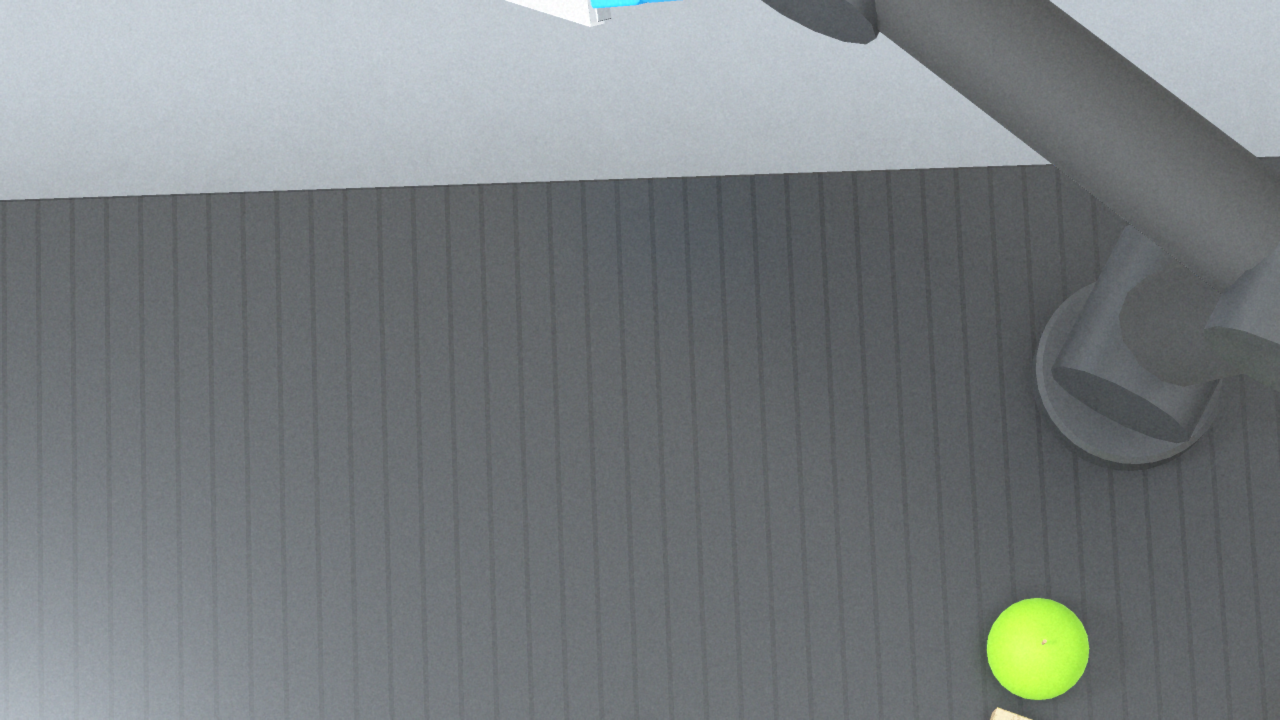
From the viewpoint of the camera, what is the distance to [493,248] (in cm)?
261.7

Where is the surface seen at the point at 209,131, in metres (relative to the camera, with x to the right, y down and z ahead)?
(-0.394, -0.209, 3.521)

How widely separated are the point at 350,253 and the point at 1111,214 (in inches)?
20.47

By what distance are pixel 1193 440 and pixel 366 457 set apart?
55.4cm

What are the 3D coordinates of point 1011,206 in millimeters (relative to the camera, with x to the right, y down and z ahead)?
(254, -105, 2626)

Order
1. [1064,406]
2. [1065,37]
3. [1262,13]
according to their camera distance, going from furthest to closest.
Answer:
[1262,13], [1064,406], [1065,37]

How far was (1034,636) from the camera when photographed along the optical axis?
8.223ft

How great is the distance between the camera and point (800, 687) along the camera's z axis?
8.398ft

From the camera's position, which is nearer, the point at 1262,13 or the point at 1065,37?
the point at 1065,37

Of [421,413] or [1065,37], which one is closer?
[1065,37]

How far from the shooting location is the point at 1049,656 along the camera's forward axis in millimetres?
2504

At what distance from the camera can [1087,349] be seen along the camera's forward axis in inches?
95.30

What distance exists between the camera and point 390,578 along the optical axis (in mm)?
2572

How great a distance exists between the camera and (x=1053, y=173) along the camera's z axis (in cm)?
263.1

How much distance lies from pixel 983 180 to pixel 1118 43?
954 millimetres

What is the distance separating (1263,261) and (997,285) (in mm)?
464

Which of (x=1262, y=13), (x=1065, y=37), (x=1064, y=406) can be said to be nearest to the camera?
(x=1065, y=37)

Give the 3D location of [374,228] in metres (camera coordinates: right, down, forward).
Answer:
(-0.181, -0.090, 2.619)

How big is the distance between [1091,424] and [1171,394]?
15.9 cm

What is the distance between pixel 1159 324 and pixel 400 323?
1.790 feet

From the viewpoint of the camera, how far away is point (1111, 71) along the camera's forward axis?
2.205 metres

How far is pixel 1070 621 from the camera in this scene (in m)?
2.517
